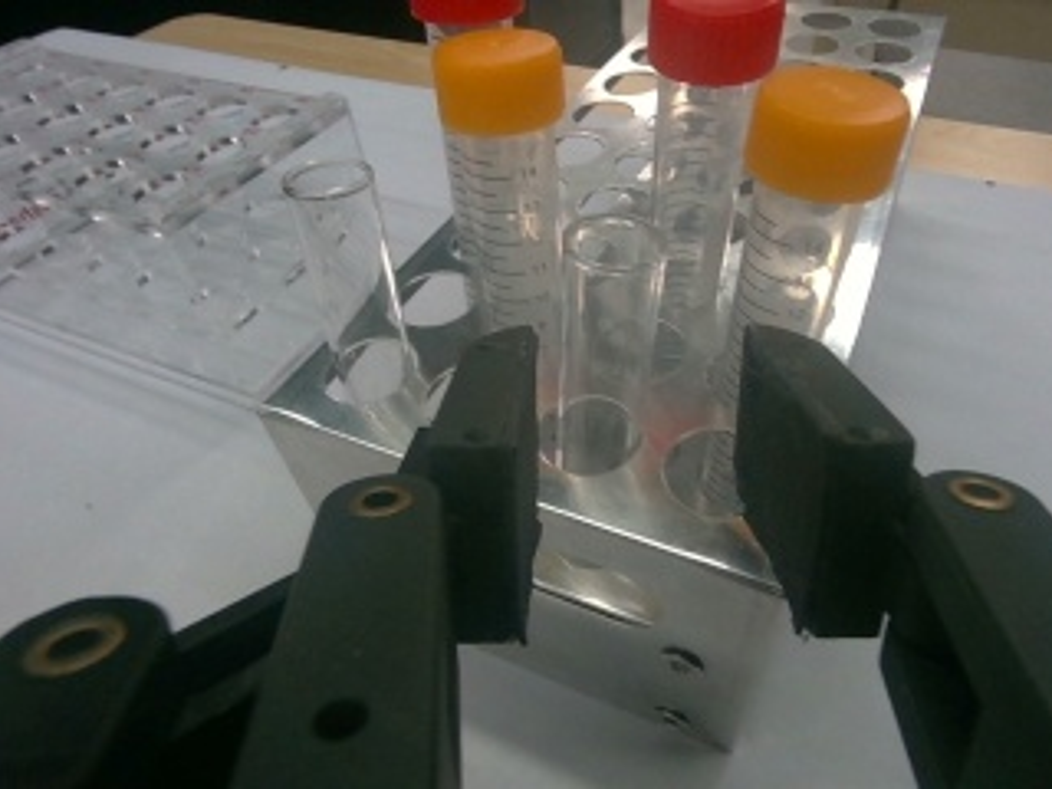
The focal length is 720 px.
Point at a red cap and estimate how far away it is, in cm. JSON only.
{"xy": [711, 37], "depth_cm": 10.5}
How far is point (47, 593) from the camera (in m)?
0.192
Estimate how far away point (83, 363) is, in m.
0.256
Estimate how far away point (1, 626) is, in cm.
18.6
